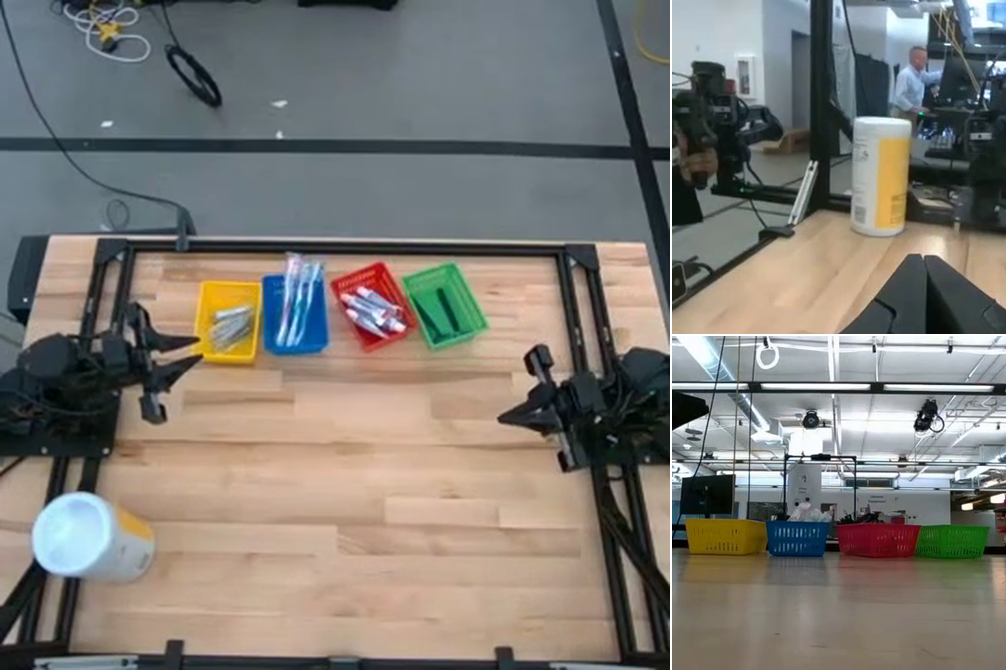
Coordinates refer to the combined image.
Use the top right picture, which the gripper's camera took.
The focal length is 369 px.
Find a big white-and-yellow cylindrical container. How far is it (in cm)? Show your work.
Position in the image: (879, 174)
Edges: (877, 236), (882, 117)
Apparent span = √((882 − 877)² + (236 − 117)²) = 119 px
Actual span ≈ 21.6 cm
Distance = focal length × actual span ÷ apparent span = 369 × 21.6 ÷ 119 = 67.0 cm
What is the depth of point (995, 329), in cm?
6.3
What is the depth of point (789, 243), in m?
0.636
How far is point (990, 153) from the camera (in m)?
0.590
